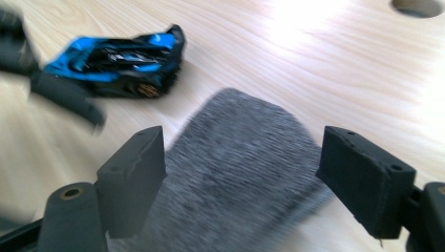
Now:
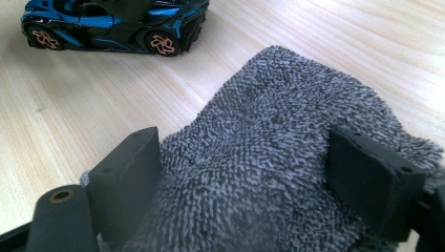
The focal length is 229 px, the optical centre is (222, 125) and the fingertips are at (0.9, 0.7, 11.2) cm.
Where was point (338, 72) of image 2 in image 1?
[268, 105]
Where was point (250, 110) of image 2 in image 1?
[209, 137]
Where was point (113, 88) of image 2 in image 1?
[112, 125]
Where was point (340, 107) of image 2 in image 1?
[266, 130]
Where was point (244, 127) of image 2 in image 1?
[202, 149]
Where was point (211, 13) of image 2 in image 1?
[187, 62]
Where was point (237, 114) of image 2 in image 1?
[199, 140]
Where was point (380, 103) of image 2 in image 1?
[297, 124]
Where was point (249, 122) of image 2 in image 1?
[208, 145]
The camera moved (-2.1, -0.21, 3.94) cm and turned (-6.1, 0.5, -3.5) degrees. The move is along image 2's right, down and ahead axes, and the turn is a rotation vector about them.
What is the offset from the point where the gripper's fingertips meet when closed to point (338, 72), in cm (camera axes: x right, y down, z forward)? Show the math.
Match in image 1: (268, 105)
Lens distortion: small
With the camera's turn undone = (268, 105) rotated by (6.1, -0.5, 3.5) degrees = (268, 83)
Disparity in x = 268 − 338 = -70 px
Pixels from centre = 268 − 222 = 46 px
Depth = (focal length × move right − pixels from centre × move ahead) / disparity = (229 × (-2.1) − 46 × 3.94) / (-70) = (-480.9 − 181.24) / (-70) = -662.14 / (-70) = 9.5 cm
Right of the camera = (x − centre x) × depth / focal length = (338 − 222) × 9.5 / 229 = 4.8 cm
Down from the camera = (y − centre y) × depth / focal length = (72 − 125) × 9.5 / 229 = -2.2 cm
From the fingertips = (right, down, depth) − fingertips = (4.8, -2.2, 9.5) − (0.9, 0.7, 11.2) = (3.9, -2.9, -1.7) cm
Between the fingers? no
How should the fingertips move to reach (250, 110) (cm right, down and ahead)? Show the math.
Match in image 1: (209, 137)
Lens distortion: small
With the camera's turn undone = (209, 137) rotated by (6.1, -0.5, 3.5) degrees = (207, 112)
Disparity in x = 207 − 250 = -43 px
Pixels from centre = 207 − 222 = -15 px
Depth = (focal length × move right − pixels from centre × move ahead) / disparity = (229 × (-2.1) − (-15) × 3.94) / (-43) = (-480.9 − (-59.1)) / (-43) = -421.8 / (-43) = 9.8 cm
Right of the camera = (x − centre x) × depth / focal length = (250 − 222) × 9.8 / 229 = 1.2 cm
Down from the camera = (y − centre y) × depth / focal length = (110 − 125) × 9.8 / 229 = -0.6 cm
From the fingertips = (right, down, depth) − fingertips = (1.2, -0.6, 9.8) − (0.9, 0.7, 11.2) = (0.3, -1.3, -1.4) cm
Between the fingers? maybe
